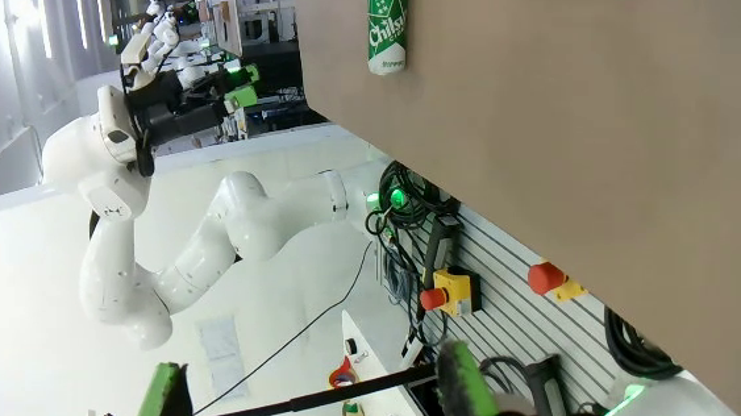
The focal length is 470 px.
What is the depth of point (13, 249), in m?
1.75
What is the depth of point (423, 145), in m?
0.64
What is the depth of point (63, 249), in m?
1.82
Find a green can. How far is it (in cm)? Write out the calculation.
Position in the image: (386, 25)
Edges: (367, 26), (406, 26)
Span in pixels = 406 − 367 = 39 px
Real span ≈ 5.1 cm
Distance from the camera = focal length × real span ÷ span in pixels = 470 × 5.1 ÷ 39 = 61.5 cm
